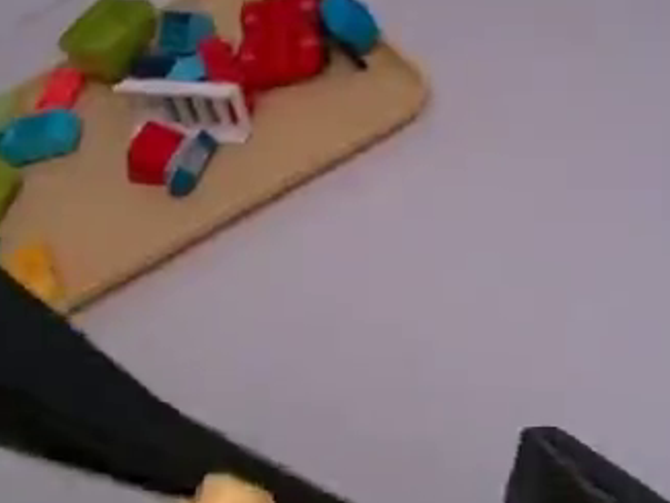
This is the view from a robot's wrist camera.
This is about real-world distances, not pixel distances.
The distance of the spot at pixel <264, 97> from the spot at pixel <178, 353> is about 8.1 in.
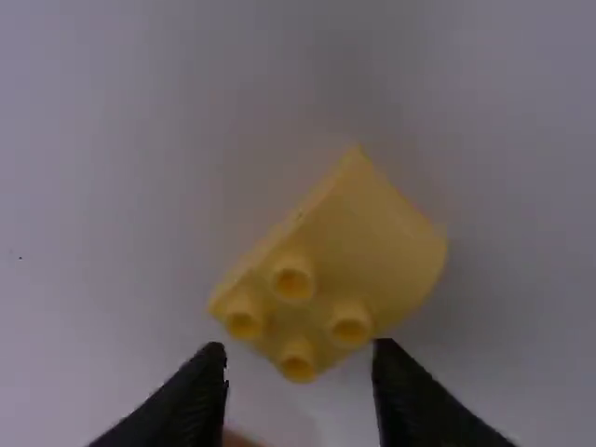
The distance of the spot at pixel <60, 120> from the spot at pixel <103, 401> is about 4.1 in.
